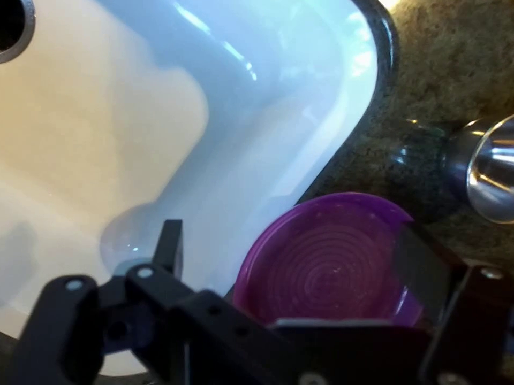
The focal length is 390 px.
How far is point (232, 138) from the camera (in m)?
0.530
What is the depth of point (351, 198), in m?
0.347
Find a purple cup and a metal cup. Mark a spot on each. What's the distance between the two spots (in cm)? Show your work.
Purple cup: pixel (316, 273), depth ≈ 36.5 cm
Metal cup: pixel (497, 162), depth ≈ 35.8 cm
Offset across the image ≈ 19.3 cm
Depth offset = 36.5 − 35.8 = 0.7 cm
Distance = √(offset across the image² + depth offset²) = √(19.3² + 0.7²) = 19.3 cm
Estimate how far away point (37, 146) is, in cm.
50.8
